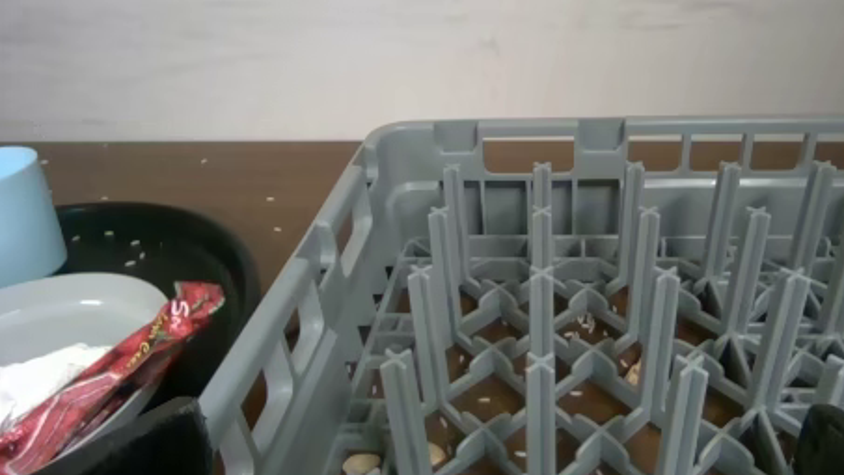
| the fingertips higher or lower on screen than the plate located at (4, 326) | lower |
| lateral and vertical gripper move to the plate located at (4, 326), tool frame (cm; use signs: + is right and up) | (-31, -15) |
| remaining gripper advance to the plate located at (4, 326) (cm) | 24 |
